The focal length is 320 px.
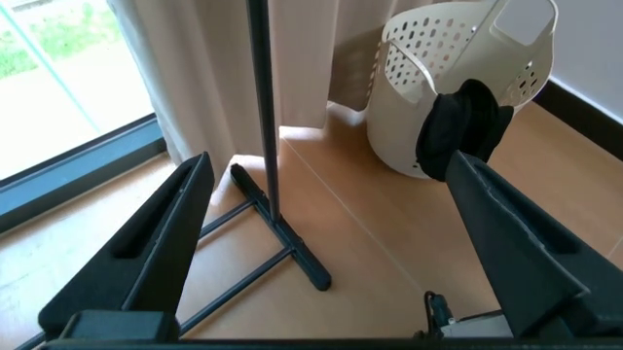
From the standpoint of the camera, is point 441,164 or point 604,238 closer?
point 441,164

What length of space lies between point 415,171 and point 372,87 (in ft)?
0.845

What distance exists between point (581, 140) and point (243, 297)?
45.85 inches

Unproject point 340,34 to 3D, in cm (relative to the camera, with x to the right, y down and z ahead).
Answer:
(8.6, -35.9, 80.9)

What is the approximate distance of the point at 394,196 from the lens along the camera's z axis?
2.905 feet

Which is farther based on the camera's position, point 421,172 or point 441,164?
point 421,172

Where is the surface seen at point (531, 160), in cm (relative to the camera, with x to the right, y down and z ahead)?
(70.0, -4.3, 97.9)

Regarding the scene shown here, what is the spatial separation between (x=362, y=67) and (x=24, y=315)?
988mm

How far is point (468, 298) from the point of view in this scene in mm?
744

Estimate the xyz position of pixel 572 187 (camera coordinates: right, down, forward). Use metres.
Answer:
(0.793, 0.037, 0.933)

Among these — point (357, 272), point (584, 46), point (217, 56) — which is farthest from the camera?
point (584, 46)

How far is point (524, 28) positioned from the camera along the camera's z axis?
814 mm

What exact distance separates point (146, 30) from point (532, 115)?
3.925 ft

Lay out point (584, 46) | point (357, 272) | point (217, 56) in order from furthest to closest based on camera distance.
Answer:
1. point (584, 46)
2. point (357, 272)
3. point (217, 56)

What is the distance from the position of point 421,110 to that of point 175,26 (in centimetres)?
49.3

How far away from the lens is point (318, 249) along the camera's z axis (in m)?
0.795

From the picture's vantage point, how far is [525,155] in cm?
99.0

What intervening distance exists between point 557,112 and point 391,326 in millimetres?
941

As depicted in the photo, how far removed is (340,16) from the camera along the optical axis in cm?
77.0

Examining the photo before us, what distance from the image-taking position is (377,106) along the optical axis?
81.3 centimetres

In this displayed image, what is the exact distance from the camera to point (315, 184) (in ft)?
2.941

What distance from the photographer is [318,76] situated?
787mm

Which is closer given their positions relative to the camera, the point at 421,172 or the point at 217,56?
the point at 217,56
